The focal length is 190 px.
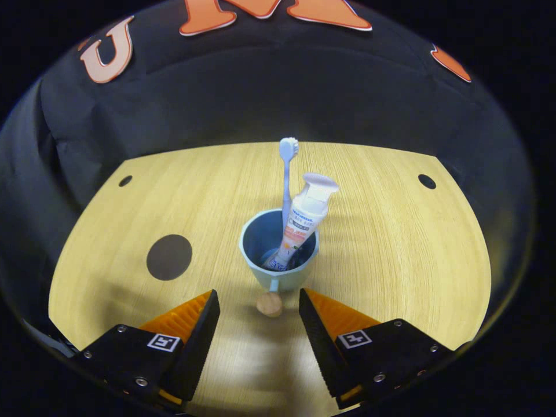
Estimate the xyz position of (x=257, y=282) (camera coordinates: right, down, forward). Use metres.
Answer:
(-0.027, 0.122, 0.248)

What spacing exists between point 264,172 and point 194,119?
0.263 meters

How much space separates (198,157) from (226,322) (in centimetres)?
46.3

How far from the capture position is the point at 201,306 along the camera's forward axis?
0.360ft

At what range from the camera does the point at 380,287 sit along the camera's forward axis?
0.226m

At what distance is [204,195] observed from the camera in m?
0.371

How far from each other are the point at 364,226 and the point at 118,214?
1.901ft

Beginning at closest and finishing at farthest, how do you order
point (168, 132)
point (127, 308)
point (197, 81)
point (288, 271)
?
point (288, 271)
point (127, 308)
point (197, 81)
point (168, 132)

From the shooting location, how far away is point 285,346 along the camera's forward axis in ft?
0.599

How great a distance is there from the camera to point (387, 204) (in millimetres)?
324

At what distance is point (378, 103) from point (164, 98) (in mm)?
528

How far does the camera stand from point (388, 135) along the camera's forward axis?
37.8 cm

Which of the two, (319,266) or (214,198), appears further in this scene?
(214,198)

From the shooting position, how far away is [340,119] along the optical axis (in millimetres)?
371

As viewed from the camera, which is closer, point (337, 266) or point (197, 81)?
point (337, 266)

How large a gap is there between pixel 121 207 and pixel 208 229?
1.024 feet

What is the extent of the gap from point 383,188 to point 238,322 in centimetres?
38.9

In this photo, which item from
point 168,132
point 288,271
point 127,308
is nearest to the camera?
point 288,271

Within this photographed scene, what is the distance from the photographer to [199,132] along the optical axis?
44.8 cm

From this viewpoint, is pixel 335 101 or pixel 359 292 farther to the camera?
pixel 335 101

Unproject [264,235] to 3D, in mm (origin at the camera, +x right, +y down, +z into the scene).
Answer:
(-16, 38, 227)

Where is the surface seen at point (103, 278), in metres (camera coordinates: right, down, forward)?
(-0.376, 0.177, 0.237)

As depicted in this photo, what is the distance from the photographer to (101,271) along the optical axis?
9.73 inches
